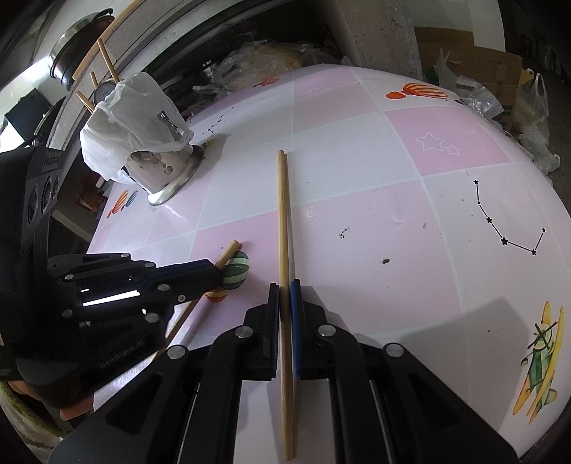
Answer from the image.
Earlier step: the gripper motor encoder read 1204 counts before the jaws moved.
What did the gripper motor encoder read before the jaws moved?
It read 1204 counts.

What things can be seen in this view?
Black gripper, wooden sticks, metal holder, plastic bags, cardboard box, patterned tabletop

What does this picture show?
A black gripper is over a pink and white checked surface with wooden sticks on it, and a metal holder and plastic bags are in the background.

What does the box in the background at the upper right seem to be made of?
It seems to be made of brown cardboard.

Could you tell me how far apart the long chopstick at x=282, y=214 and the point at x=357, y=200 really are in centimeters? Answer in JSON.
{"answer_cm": 5.4}

